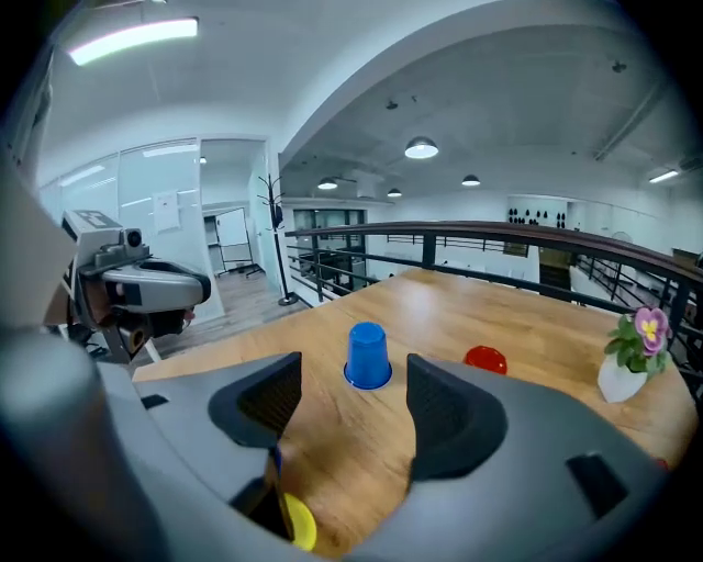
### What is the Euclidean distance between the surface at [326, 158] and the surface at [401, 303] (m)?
5.255 metres

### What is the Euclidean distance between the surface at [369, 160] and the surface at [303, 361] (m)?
5.623 metres

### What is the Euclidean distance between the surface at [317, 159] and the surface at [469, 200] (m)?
4.727 metres

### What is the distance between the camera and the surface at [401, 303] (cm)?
44.4 centimetres

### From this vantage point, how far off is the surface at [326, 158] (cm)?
423.6 centimetres

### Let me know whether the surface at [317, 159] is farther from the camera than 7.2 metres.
no

